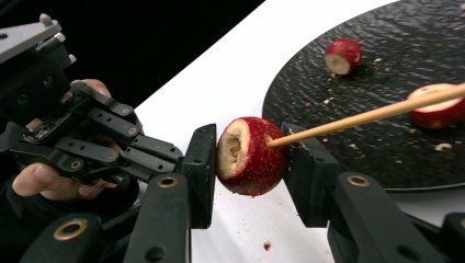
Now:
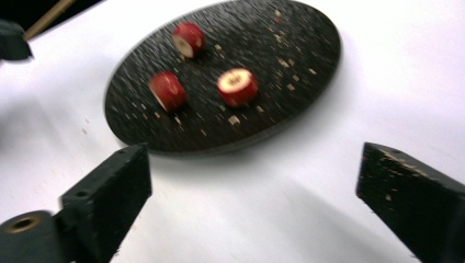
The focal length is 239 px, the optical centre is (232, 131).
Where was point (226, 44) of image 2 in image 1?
[388, 55]
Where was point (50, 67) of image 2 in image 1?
[195, 97]
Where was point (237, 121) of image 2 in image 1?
[445, 145]
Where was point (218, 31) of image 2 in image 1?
[372, 42]
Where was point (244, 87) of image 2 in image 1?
[453, 104]
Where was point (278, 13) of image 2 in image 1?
[464, 7]
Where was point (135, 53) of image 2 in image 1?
[280, 76]
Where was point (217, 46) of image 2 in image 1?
[377, 59]
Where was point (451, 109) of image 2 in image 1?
out of view
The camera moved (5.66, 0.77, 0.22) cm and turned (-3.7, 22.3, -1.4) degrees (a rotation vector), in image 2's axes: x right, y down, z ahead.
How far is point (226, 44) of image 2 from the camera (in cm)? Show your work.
Same point in image 1: (388, 55)
Lens distortion: small
Without the rotation = (388, 55) rotated by (3.7, -22.3, 1.4) degrees = (281, 53)
Shift in x = 281 − 226 = 55 px
Pixels from centre = 281 − 232 = 49 px
Depth = (focal length × move right − pixels from centre × move ahead) ÷ shift = (239 × 5.66 − 49 × 0.22) ÷ 55 = (1352.74 − 10.78) ÷ 55 = 1341.96 ÷ 55 = 24.4 cm
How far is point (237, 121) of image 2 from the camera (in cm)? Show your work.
Same point in image 1: (445, 145)
Lens distortion: small
Without the rotation = (445, 145) rotated by (3.7, -22.3, 1.4) degrees = (316, 131)
Shift in x = 316 − 237 = 79 px
Pixels from centre = 316 − 232 = 84 px
Depth = (focal length × move right − pixels from centre × move ahead) ÷ shift = (239 × 5.66 − 84 × 0.22) ÷ 79 = (1352.74 − 18.48) ÷ 79 = 1334.26 ÷ 79 = 16.9 cm
